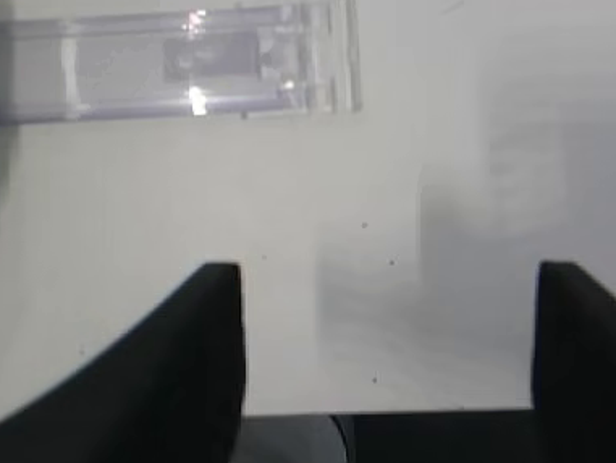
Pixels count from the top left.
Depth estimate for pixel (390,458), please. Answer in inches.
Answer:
Maybe 10.4in.
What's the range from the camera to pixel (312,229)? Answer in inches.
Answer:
About 10.1in from the camera.
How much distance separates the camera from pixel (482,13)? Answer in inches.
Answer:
9.7in.
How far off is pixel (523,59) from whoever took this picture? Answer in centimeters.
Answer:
Roughly 24.5cm from the viewpoint.
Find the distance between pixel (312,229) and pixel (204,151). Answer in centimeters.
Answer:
My estimate is 4.3cm.
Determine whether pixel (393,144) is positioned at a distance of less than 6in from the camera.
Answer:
No.
